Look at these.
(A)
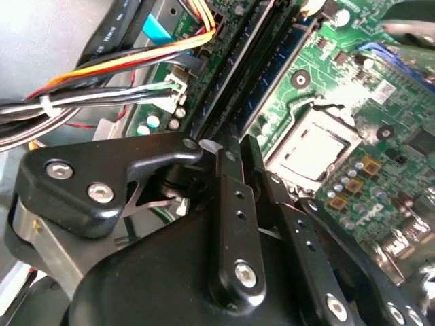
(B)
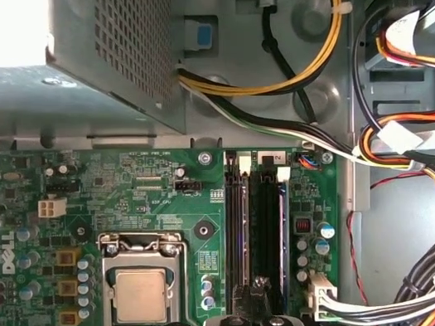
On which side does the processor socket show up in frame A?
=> right
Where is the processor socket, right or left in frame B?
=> left
